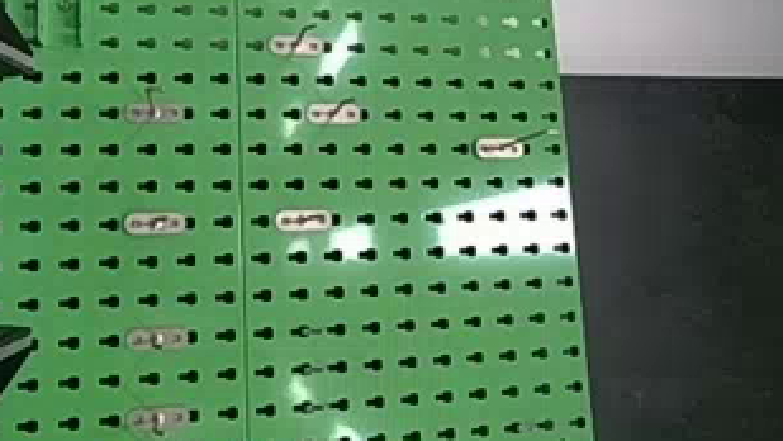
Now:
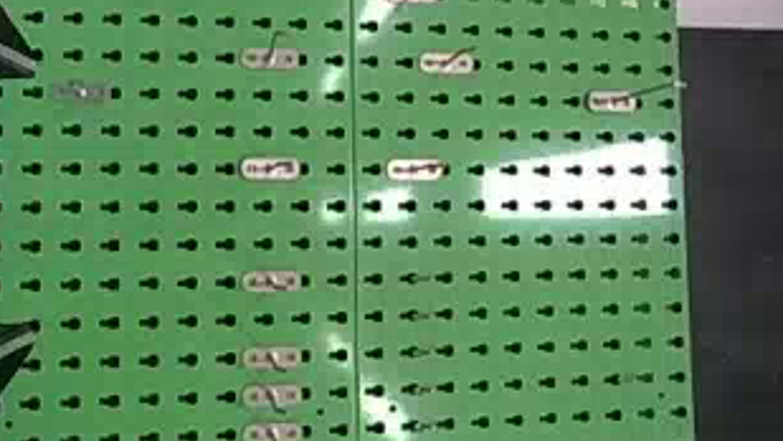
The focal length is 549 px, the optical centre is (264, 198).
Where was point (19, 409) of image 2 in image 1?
out of view
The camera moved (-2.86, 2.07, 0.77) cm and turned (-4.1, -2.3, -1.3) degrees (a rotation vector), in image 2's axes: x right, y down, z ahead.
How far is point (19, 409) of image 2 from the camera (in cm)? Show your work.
Match in image 1: out of view, so can't triangulate
Estimated depth: about 82.8 cm
